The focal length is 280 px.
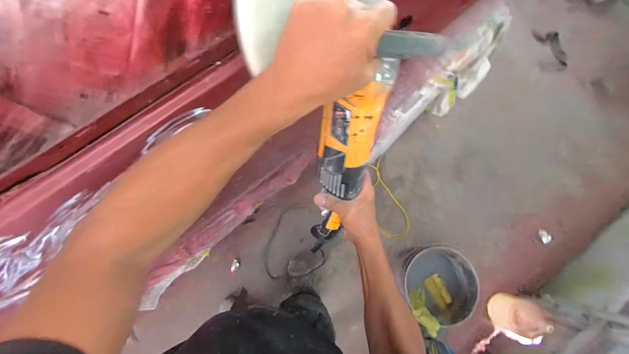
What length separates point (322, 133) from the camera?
0.406 m

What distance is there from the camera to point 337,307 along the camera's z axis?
4.265 feet

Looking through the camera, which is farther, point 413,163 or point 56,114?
point 413,163

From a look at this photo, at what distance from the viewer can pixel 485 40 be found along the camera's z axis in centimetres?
90.9

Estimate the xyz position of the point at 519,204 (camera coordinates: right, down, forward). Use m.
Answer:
(1.129, 0.149, 1.516)

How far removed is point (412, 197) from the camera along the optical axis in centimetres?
141.2

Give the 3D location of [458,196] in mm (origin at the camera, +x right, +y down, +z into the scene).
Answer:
(736, 98, 1409)

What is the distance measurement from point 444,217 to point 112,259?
1512mm

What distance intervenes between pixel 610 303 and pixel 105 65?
5.210ft

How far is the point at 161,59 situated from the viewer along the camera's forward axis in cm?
46.1

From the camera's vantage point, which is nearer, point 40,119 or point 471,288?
point 40,119

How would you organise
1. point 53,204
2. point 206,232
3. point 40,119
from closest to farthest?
point 53,204
point 40,119
point 206,232

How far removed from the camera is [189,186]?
0.253 metres

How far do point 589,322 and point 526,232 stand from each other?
0.511 m

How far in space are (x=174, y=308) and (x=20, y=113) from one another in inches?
43.91

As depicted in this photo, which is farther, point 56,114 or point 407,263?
point 407,263

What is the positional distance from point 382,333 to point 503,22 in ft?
3.426

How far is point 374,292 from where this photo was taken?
446mm

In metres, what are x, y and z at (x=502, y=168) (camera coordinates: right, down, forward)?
(0.893, -0.038, 1.311)

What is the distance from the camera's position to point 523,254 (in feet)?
4.413

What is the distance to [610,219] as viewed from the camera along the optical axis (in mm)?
1226

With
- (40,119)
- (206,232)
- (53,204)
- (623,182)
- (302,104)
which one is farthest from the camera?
(623,182)

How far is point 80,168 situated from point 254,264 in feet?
3.605
